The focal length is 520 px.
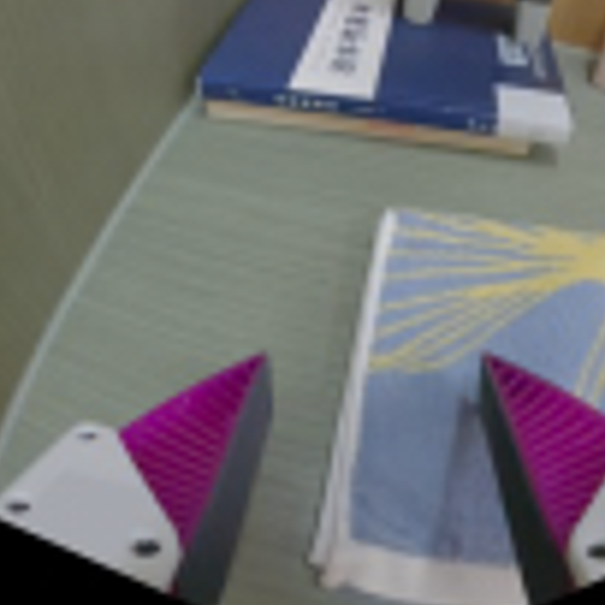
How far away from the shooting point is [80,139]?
229 millimetres

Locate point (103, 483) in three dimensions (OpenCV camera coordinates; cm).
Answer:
(-4.1, 4.0, 9.7)

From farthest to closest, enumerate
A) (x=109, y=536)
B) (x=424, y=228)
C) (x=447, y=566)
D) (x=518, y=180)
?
(x=518, y=180) > (x=424, y=228) > (x=447, y=566) > (x=109, y=536)

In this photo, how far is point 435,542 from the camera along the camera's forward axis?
17.6cm

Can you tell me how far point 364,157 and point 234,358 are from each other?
0.14 m

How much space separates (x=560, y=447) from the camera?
4.19 inches

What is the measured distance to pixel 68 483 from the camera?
9.4 centimetres

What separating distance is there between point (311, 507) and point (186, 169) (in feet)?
0.67

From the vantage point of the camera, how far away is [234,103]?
304 millimetres

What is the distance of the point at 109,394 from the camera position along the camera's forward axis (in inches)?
8.92

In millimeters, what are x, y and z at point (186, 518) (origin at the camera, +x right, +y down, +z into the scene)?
(-23, 43, 92)

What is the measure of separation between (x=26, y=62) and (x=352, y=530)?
8.69 inches

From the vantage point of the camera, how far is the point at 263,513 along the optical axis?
0.20 metres

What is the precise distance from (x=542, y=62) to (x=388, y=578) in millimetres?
317

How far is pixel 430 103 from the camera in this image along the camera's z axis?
0.27 metres

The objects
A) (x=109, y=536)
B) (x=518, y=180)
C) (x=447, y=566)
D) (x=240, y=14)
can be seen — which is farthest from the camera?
(x=240, y=14)

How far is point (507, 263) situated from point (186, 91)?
9.04 inches

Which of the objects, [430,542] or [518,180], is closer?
[430,542]

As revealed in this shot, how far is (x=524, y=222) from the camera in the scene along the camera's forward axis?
267 millimetres

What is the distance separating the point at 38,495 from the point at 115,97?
0.716 ft

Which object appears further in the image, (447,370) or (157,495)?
(447,370)

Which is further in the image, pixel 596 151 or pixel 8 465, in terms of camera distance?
pixel 596 151

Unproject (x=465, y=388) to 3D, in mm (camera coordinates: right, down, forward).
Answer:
(66, 38, 208)
